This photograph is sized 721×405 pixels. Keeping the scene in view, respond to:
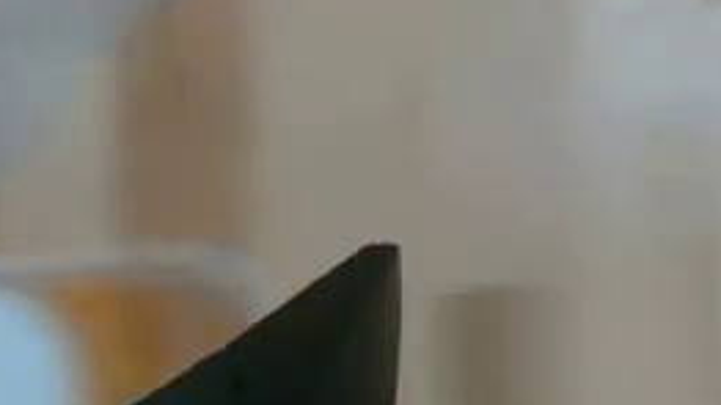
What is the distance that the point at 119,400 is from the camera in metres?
0.271

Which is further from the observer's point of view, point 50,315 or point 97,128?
point 97,128

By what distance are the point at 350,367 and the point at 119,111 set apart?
0.652ft

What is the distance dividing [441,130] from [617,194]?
0.181 feet

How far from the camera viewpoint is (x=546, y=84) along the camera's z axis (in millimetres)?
258

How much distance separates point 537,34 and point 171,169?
0.371ft

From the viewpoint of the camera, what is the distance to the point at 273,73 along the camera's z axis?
10.40 inches

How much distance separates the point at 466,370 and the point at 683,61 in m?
0.111

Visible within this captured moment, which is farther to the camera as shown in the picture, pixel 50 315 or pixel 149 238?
pixel 149 238

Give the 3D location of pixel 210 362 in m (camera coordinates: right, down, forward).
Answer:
(-0.012, 0.013, 0.079)

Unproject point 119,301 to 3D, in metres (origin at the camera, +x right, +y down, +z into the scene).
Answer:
(-0.067, 0.027, 0.269)

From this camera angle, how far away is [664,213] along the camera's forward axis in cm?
25.7

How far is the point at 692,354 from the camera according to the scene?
258 mm

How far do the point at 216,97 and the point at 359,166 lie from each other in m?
0.046

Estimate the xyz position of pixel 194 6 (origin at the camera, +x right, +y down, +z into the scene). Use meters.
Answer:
(-0.048, -0.057, 0.265)

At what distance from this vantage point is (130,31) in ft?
0.876

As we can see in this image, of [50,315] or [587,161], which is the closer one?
[50,315]

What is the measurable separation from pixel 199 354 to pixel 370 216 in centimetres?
6.2

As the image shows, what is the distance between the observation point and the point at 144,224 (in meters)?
0.268

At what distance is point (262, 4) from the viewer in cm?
26.4

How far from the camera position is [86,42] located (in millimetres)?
268
